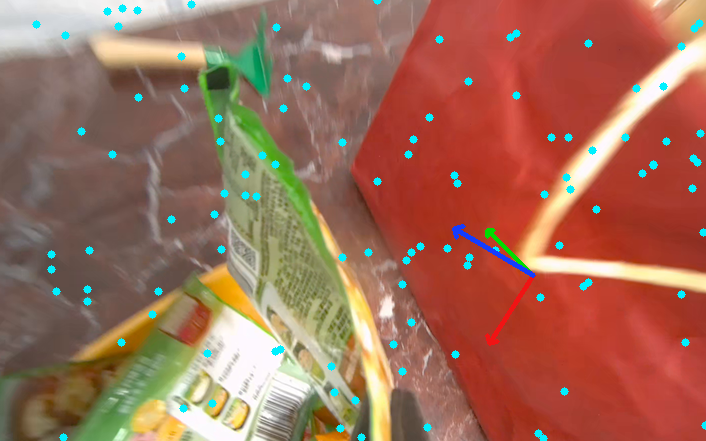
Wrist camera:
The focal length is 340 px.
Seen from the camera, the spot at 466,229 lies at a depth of 20.4cm.
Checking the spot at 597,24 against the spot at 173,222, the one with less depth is the spot at 597,24.
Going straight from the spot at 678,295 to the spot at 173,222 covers 33.5cm.
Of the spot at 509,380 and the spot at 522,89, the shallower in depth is the spot at 522,89.
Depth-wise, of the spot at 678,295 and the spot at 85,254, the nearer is the spot at 678,295.
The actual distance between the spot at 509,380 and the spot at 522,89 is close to 18.8cm.
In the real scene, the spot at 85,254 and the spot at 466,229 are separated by 28.7cm, point to point.
